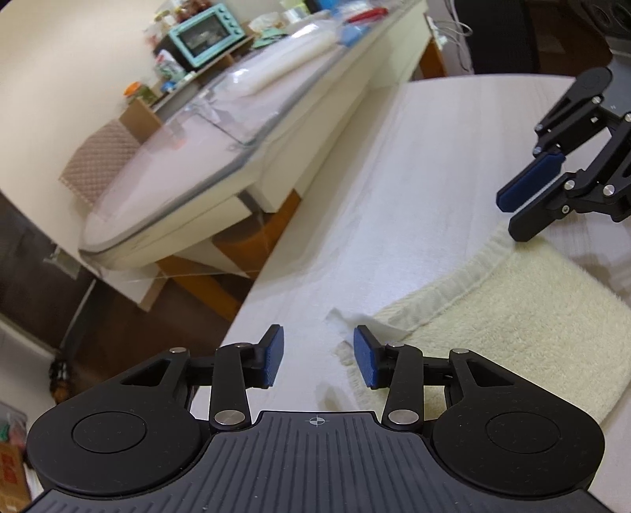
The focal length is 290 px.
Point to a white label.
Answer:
(343,318)

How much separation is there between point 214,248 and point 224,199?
0.10 metres

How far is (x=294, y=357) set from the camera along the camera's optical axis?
208 millimetres

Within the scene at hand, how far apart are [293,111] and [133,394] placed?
266 mm

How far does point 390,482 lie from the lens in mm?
39

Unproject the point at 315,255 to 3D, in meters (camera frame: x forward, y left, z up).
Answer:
(0.256, 0.000, 0.003)

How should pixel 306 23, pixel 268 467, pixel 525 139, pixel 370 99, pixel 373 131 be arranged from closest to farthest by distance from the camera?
1. pixel 268 467
2. pixel 525 139
3. pixel 373 131
4. pixel 370 99
5. pixel 306 23

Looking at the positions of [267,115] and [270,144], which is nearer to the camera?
[270,144]

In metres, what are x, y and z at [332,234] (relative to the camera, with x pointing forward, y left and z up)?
(0.262, -0.015, 0.021)

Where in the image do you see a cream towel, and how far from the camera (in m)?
(513, 316), 0.137 m

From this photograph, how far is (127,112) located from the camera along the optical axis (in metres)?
1.13

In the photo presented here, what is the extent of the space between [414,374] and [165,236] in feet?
0.87

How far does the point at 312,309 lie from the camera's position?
0.23 metres

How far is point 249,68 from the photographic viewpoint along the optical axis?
0.34 meters

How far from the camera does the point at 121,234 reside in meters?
0.30

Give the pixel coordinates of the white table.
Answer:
(394, 190)

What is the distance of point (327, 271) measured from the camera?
9.43 inches

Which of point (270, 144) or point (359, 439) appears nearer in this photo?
point (359, 439)

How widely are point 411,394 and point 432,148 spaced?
0.26 m

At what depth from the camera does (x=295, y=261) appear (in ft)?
0.87
